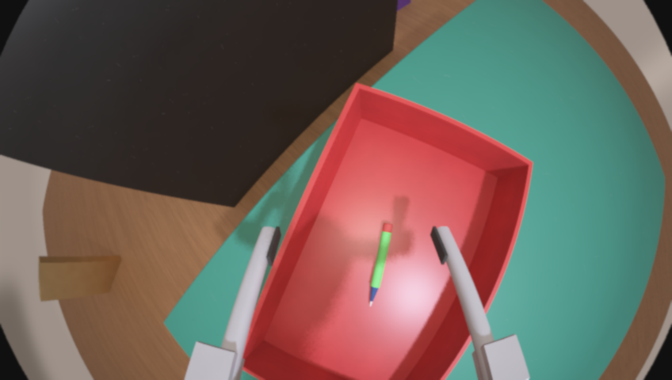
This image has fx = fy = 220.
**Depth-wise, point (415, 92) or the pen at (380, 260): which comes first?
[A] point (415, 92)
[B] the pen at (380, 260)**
B

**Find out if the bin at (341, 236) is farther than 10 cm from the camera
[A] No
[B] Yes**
B

